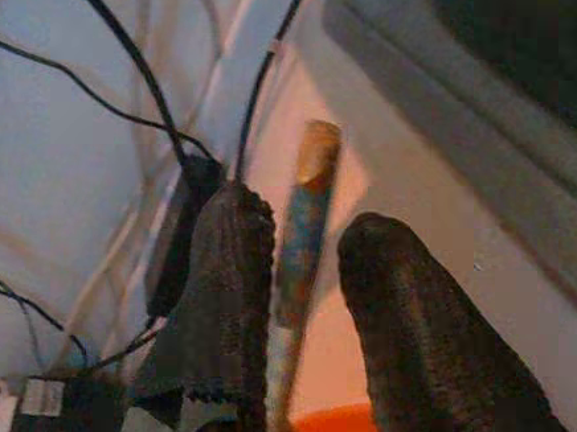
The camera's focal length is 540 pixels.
- Give me the direct distance from the point at <181, 44> to the thin patterned stick seen at <295, 249>. Use mm. No need to be exact.
- 314mm
- What's the camera's distance to the thin patterned stick seen at <295, 249> (mm)? No need to be exact.
- 106mm
- What's the 3D distance the point at <89, 319> to the point at <85, 398> (mm)? No need to be exact.
- 77mm
- Please tell me the depth of the point at <85, 398> as seen from the camera. Use mm. No need to be exact.
- 513mm
